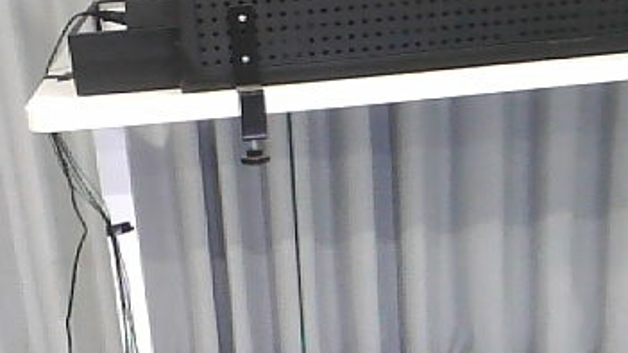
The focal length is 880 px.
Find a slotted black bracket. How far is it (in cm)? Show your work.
Location: (240, 17)
Edge pixels: (239, 4), (257, 163)
Size in pixels = sqrt((257 - 239)^2 + (163 - 4)^2) = 160 px
Actual size ≈ 18.0 cm
Distance = focal length * actual size / size in pixels = 880 * 18.0 / 160 = 99.0 cm
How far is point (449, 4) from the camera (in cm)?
102.1
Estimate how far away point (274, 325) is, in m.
1.909
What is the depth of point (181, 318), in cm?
190.5
